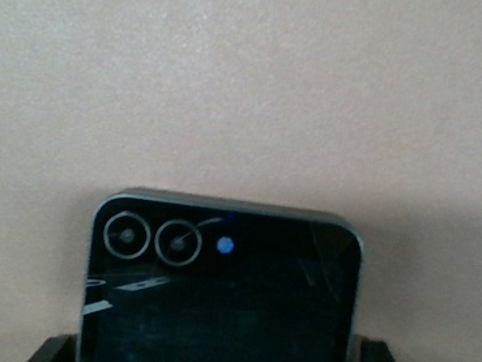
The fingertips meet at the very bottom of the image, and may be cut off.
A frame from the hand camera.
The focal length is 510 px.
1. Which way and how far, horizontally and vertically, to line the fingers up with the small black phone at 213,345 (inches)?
0.0 inches left; 0.7 inches up
